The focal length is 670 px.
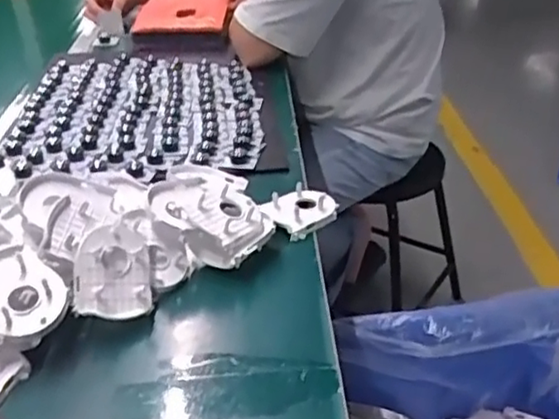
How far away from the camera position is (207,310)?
615 mm

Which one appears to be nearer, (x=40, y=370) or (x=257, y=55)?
(x=40, y=370)

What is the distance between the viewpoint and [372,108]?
1.18m

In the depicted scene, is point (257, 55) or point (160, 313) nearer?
point (160, 313)

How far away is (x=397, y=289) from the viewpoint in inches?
65.46

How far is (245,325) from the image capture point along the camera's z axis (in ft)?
1.89

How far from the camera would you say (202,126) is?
872 mm

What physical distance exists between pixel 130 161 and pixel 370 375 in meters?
0.39

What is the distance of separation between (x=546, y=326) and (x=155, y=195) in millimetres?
469

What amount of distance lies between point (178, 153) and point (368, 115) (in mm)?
473

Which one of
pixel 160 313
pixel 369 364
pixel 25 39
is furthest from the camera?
pixel 25 39

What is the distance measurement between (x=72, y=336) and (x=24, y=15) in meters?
1.70

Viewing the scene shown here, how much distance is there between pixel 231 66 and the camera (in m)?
1.05

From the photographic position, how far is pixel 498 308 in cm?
79.6

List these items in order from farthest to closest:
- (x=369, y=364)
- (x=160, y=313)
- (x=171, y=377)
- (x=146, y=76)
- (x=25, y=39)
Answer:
1. (x=25, y=39)
2. (x=146, y=76)
3. (x=369, y=364)
4. (x=160, y=313)
5. (x=171, y=377)

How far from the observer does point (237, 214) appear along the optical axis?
0.66m

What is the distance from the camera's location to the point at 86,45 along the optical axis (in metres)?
1.20

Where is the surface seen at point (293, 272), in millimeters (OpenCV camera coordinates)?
(14, 60, 641)

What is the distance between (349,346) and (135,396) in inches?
12.82

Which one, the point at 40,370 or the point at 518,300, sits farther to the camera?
the point at 518,300

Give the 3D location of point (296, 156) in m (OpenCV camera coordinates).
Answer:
(0.021, -0.067, 0.829)

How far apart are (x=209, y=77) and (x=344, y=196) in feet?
1.19

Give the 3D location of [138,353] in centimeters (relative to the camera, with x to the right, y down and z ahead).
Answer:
(-11.8, 12.1, 56.2)
